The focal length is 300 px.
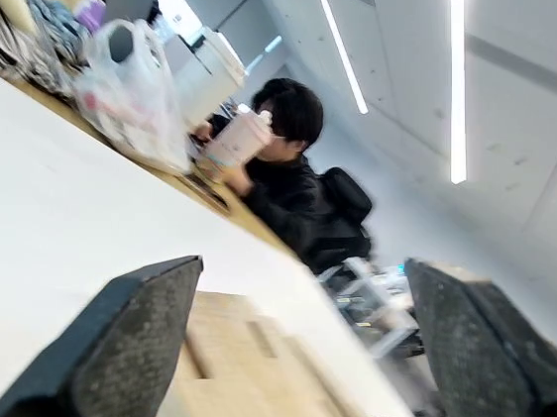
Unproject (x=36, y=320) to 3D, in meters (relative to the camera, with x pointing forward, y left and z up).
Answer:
(0.158, 0.126, -0.058)

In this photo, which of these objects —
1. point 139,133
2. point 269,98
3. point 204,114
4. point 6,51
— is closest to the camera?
point 6,51

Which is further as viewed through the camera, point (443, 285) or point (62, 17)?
point (62, 17)

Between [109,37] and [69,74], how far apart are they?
7.7 cm

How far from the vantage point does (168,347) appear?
72 millimetres

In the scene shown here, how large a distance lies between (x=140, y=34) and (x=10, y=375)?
450 mm

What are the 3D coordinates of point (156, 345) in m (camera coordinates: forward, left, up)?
(0.066, 0.027, -0.031)

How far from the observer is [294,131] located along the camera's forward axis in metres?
0.908

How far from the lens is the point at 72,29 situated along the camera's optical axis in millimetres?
498

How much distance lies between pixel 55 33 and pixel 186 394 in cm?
53.8

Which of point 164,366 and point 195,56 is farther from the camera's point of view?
point 195,56

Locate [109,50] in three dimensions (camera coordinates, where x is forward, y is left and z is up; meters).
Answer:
(0.450, 0.231, 0.216)

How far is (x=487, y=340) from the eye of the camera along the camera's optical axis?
54 millimetres

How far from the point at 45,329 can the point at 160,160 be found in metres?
0.364

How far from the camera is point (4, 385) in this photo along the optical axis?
0.412 ft

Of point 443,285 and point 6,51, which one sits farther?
point 6,51

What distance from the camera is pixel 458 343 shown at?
0.063 metres

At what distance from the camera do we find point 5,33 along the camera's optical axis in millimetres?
330

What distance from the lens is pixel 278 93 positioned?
904 mm

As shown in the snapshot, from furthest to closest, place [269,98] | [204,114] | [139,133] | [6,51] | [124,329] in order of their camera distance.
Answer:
[269,98], [204,114], [139,133], [6,51], [124,329]

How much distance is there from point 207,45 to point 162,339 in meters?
0.607

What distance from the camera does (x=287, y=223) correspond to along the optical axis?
2.796ft

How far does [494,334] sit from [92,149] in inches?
15.11
